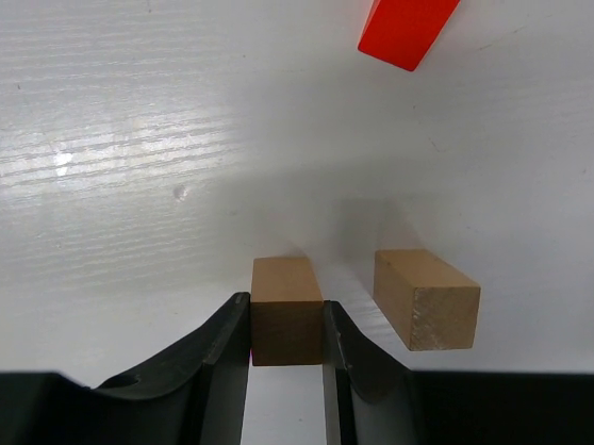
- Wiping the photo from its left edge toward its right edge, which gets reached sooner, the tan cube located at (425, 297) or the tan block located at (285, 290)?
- the tan block
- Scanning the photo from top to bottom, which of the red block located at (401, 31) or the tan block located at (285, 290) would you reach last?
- the tan block
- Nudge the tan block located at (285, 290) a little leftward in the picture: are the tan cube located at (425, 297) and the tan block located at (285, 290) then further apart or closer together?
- further apart
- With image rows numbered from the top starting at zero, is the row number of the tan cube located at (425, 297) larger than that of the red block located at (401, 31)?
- yes
